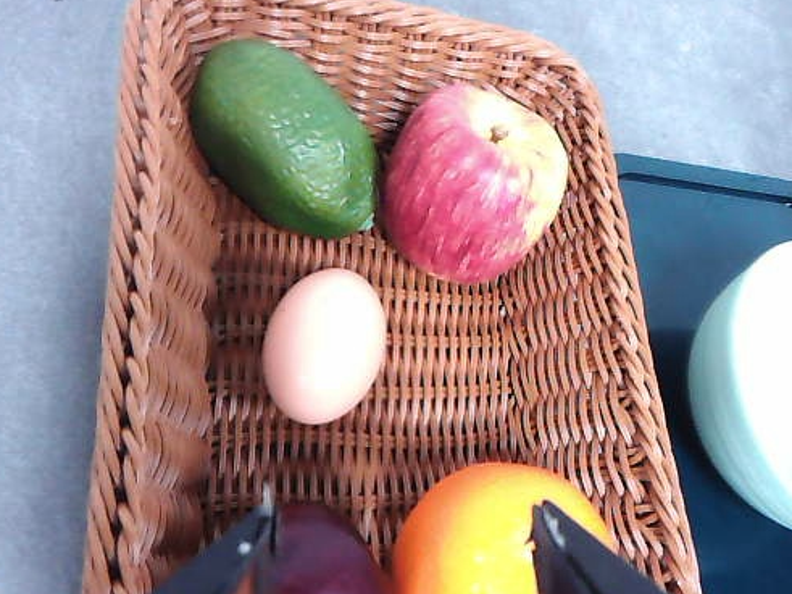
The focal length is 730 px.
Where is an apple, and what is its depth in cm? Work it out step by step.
Pixel: (476, 176)
Endpoints: (429, 272), (514, 102)
Apparent size = sqrt((514 - 429)^2 + (272 - 102)^2) = 190 px
True size: about 7.7 cm
Depth = focal length * true size / apparent size = 730 * 7.7 / 190 = 29.6 cm
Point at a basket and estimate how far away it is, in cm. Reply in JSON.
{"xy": [526, 367], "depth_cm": 32.2}
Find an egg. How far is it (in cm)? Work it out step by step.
Pixel: (329, 325)
Endpoints: (325, 270), (325, 422)
Apparent size = 422 - 270 = 152 px
True size: about 5.6 cm
Depth = focal length * true size / apparent size = 730 * 5.6 / 152 = 26.9 cm
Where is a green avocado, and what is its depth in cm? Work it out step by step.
Pixel: (275, 131)
Endpoints: (204, 60), (368, 225)
Apparent size = sqrt((368 - 204)^2 + (225 - 60)^2) = 233 px
True size: about 8.5 cm
Depth = focal length * true size / apparent size = 730 * 8.5 / 233 = 26.6 cm
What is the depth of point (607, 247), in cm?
30.3
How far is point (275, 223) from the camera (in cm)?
29.9
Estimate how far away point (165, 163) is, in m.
0.26
